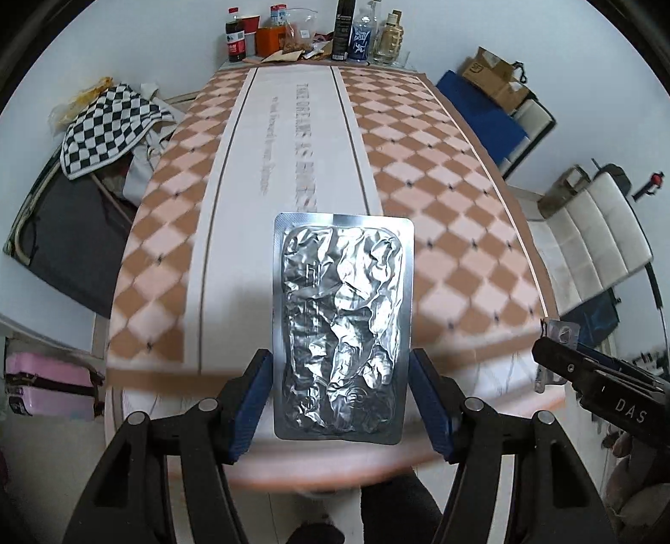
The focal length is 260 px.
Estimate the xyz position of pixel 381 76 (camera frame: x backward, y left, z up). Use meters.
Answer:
(-0.614, -0.134, 0.591)

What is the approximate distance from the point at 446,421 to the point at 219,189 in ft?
1.317

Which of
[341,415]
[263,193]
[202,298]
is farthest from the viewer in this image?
[263,193]

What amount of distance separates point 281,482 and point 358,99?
712 mm

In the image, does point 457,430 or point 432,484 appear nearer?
point 457,430

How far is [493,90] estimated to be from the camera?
0.635 meters

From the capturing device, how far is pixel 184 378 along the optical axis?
244mm

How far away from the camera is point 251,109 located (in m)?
0.467

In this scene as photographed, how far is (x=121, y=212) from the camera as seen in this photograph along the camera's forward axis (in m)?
0.751

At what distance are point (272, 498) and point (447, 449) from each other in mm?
1026

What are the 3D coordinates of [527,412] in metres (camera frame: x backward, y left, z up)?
(-0.255, -0.274, -0.197)

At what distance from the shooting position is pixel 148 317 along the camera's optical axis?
10.50 inches

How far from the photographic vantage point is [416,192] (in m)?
0.394

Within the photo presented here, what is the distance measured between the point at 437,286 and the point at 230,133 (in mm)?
454

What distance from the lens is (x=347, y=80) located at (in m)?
0.569

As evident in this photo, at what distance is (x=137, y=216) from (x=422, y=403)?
0.452 m

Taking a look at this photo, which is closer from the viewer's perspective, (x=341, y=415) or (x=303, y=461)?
(x=341, y=415)

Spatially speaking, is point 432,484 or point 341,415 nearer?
point 341,415

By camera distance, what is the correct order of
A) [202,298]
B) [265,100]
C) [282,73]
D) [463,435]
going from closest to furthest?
[463,435] → [202,298] → [265,100] → [282,73]

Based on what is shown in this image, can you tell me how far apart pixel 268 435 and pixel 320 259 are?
0.222 m

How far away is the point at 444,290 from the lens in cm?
32.3

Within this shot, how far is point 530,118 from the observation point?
637 mm

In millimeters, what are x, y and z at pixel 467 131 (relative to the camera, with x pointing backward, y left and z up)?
(-519, -322, 350)
